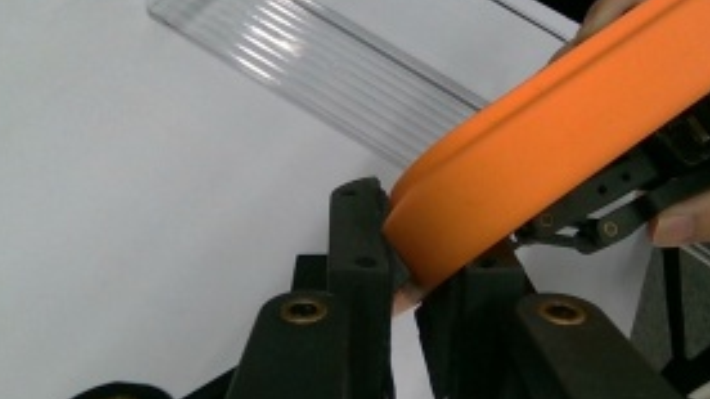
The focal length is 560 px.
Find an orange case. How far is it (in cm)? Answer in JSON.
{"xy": [590, 106], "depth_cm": 8.6}
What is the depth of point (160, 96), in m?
0.34
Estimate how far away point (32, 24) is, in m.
0.34
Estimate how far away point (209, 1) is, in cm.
38.8
